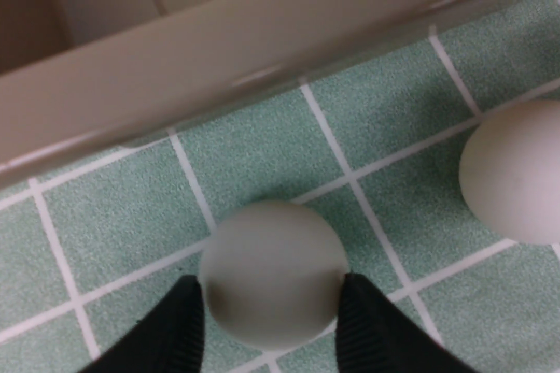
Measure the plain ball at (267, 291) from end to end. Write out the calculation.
Physical span ≈ 3.7 cm
Opposite edges: (252, 347), (291, 203)
Span in pixels = √((291 - 252)² + (347 - 203)²) = 149 px
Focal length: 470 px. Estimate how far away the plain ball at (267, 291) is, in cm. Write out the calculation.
Distance from the camera = focal length · physical span / span in pixels = 470 · 3.7 / 149 = 11.7 cm
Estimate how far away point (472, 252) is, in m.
0.145
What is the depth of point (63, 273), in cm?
14.7
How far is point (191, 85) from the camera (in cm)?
6.7
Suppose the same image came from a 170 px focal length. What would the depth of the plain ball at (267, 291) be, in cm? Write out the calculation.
Distance from the camera = focal length · physical span / span in pixels = 170 · 3.7 / 149 = 4.2 cm
